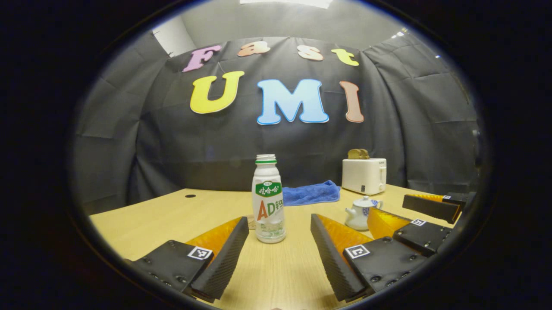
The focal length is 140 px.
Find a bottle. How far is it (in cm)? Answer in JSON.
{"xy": [267, 194], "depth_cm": 23.1}
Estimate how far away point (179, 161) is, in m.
0.675
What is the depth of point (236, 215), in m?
0.403
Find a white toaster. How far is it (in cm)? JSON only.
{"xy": [365, 171], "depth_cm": 49.3}
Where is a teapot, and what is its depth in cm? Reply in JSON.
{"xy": [357, 213], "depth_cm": 24.9}
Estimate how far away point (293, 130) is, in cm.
68.2
